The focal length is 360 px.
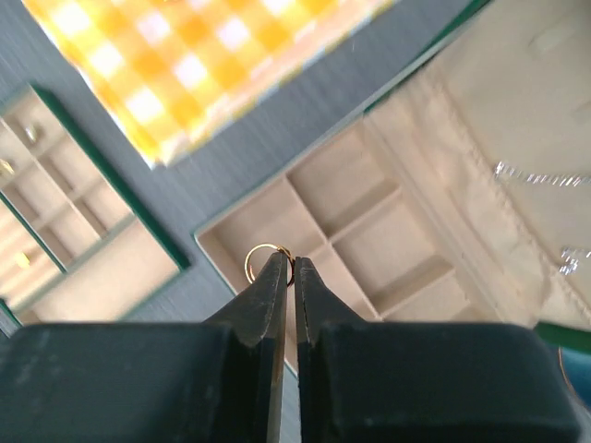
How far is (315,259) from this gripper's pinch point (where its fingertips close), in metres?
0.194

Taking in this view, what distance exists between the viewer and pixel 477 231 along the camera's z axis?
10.80 inches

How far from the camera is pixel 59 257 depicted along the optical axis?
32.7 cm

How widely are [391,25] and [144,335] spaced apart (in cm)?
37.0

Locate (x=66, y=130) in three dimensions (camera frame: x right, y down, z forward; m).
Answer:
(-0.205, -0.081, 0.319)

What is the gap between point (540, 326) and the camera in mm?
285

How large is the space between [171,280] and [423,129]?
0.256 m

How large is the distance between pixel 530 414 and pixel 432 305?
341 millimetres

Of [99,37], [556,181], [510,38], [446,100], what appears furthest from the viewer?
[99,37]

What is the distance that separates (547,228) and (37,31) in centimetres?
45.2

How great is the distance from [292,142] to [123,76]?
16.3 cm

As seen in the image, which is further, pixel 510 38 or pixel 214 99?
pixel 214 99

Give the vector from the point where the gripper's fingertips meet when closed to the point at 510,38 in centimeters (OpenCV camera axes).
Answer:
(10.8, -10.8, 2.7)

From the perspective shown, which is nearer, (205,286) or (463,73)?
(463,73)

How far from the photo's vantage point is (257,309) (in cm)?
8.8

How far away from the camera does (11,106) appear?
0.334 m

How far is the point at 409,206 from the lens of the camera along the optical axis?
324mm

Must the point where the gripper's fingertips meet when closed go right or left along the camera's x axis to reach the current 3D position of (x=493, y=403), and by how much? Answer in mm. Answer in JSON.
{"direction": "right", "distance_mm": 20}

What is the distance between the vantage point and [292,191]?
31.2cm

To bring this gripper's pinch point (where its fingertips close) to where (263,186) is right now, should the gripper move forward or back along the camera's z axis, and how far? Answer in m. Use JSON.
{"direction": "forward", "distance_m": 0.133}

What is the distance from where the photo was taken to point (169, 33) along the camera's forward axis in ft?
1.072

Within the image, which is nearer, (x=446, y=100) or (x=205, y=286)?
(x=446, y=100)

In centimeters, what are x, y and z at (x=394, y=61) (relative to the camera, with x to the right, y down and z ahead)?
(9.1, -14.9, 33.5)

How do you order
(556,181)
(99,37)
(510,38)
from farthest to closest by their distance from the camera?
1. (99,37)
2. (556,181)
3. (510,38)

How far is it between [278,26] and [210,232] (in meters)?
0.196

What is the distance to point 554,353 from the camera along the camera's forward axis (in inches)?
11.00

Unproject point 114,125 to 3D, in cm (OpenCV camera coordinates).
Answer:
(-17.1, -9.0, 33.8)
